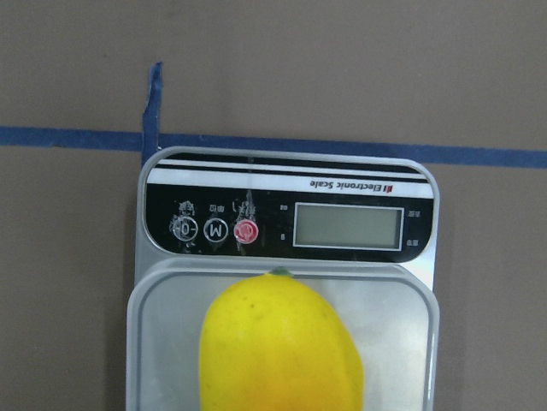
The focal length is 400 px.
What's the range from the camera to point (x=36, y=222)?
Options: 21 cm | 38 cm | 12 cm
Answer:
21 cm
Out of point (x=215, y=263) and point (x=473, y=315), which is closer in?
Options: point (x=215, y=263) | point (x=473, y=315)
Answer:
point (x=215, y=263)
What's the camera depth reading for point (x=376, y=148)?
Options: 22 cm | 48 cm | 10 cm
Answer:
22 cm
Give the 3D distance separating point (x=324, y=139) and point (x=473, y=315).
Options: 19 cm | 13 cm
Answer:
13 cm
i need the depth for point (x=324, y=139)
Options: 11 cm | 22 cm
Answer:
22 cm
